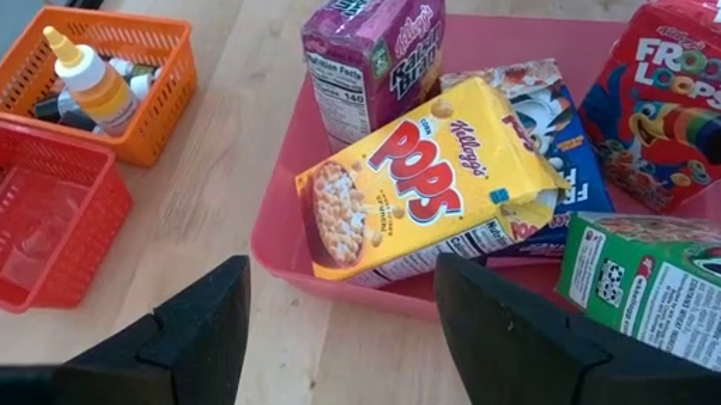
Pushed sideways the short way to the frame's border, which border does the red box at [662, 106] hit, right or left?
Answer: Right.
Would it be wrong to say the part of the pink tray at [486, 40] is in the left half of the picture?
Answer: Yes.
Which side should I shove the red box at [662, 106] from, left or right, so it slides out of the frame across the more distant side edge?
Answer: Right.
